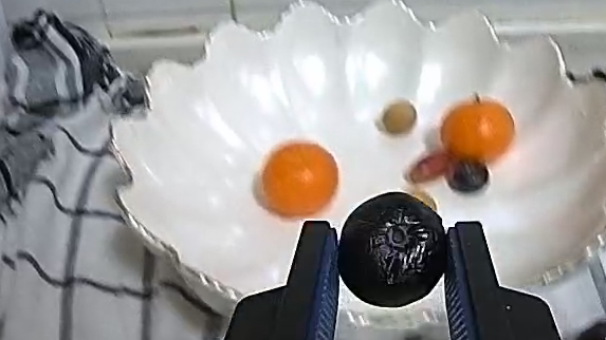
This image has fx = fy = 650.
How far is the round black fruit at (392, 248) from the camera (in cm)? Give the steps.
Physical size ≈ 2.3 cm
Edge pixels: (390, 310), (395, 192)
Apparent size = √((395 − 390)² + (310 − 192)²) = 118 px
Depth = focal length × physical size ÷ apparent size = 650 × 2.3 ÷ 118 = 12.7 cm
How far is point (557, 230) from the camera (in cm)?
33.7
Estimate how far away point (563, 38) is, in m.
0.503
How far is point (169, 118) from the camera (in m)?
0.372
